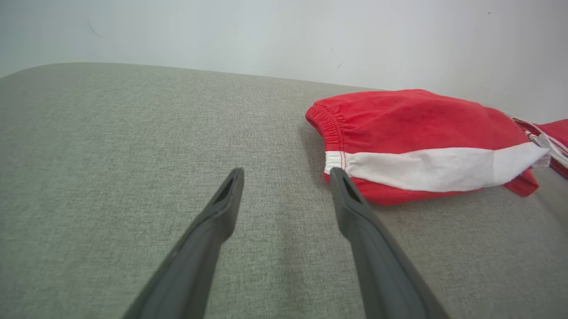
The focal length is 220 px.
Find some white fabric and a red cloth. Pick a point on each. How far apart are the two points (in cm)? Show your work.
White fabric: at (452, 169), depth ~ 16.5 cm
Red cloth: at (393, 122), depth ~ 18.1 cm
Difference in the image plane ~ 5.5 cm
Depth difference = 18.1 - 16.5 = 1.6 cm
Distance = sqrt(difference in the image plane**2 + depth difference**2) = sqrt(5.5**2 + 1.6**2) = 5.7 cm
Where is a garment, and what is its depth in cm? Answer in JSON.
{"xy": [420, 145], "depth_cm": 17.5}
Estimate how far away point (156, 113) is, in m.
0.227
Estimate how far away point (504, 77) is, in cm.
68.3
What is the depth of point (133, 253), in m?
0.128
